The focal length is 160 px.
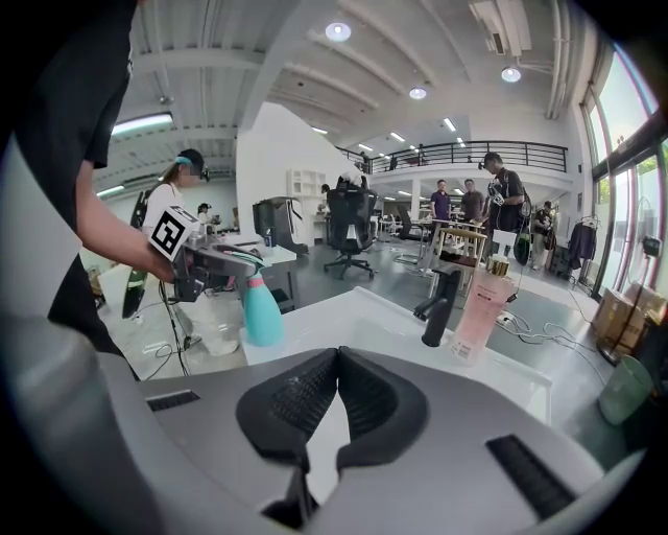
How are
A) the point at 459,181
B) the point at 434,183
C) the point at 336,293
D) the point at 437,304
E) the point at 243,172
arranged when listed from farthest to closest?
the point at 434,183, the point at 459,181, the point at 243,172, the point at 336,293, the point at 437,304

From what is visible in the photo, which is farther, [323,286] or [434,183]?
[434,183]

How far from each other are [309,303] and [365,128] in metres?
8.660

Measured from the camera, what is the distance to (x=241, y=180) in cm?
236.7

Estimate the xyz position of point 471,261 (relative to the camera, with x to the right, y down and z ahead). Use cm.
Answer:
(125.8, -5.6, 121.5)

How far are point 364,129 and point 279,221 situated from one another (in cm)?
733.0

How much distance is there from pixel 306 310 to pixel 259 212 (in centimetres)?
265.8

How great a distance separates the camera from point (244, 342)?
12.58 inches

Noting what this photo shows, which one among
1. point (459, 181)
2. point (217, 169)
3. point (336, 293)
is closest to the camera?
point (336, 293)

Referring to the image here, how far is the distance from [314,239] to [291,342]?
4.157 meters

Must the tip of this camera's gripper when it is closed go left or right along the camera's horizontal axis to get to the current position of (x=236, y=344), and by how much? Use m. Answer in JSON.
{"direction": "left", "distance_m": 0.923}

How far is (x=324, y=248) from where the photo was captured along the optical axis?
380.4cm

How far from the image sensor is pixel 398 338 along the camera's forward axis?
0.357 meters

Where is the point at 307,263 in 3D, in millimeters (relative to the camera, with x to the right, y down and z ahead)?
(-483, -65, 2621)

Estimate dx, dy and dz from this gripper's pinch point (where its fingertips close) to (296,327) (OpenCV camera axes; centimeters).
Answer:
(-9.5, 10.2, 28.4)

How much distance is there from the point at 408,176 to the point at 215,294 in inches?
286.31

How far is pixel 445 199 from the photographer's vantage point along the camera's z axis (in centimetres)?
289.1

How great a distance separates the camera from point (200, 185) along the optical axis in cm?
368.0

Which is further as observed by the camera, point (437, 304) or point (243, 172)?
point (243, 172)

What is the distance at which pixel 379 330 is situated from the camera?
38.5 cm

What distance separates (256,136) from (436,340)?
3.804 metres

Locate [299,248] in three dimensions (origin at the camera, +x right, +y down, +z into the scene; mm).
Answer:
(-708, -373, 2953)

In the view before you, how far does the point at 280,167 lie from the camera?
305.3cm

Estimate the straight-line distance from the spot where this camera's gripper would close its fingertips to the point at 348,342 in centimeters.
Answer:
28.1

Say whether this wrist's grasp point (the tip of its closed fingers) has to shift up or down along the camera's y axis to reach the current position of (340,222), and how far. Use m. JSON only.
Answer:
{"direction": "up", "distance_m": 0.566}

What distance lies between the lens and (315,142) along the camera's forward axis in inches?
138.22

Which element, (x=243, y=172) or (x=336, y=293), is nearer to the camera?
(x=336, y=293)
